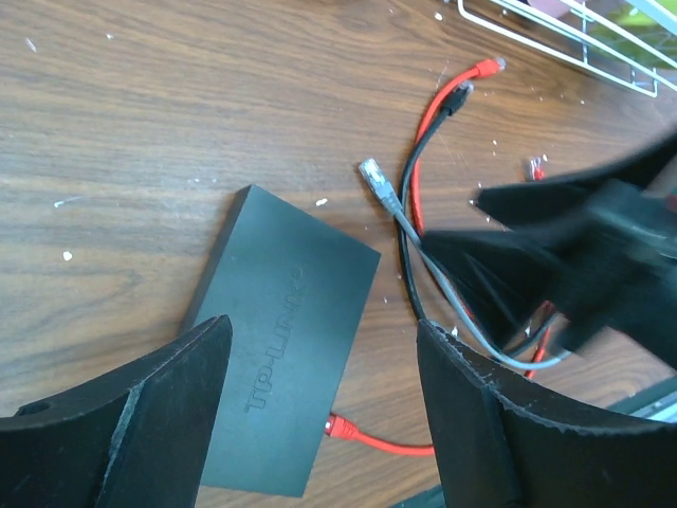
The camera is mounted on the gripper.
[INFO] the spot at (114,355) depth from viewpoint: 0.213 meters
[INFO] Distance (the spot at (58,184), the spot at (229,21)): 0.138 meters
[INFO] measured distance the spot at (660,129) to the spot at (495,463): 0.704 meters
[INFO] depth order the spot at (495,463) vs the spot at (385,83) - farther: The spot at (385,83)
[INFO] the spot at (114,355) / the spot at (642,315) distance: 0.246 meters
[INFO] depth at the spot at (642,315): 0.163 meters
